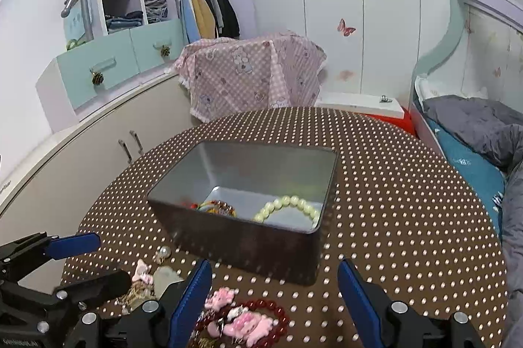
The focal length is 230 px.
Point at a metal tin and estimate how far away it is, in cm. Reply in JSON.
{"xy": [245, 236], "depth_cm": 15.1}
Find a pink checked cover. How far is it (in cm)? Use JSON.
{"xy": [252, 71], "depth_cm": 86.3}
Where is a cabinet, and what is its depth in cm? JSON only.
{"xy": [90, 147], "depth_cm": 56.5}
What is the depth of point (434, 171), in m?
0.255
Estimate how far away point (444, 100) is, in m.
0.955
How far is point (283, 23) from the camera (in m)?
1.200
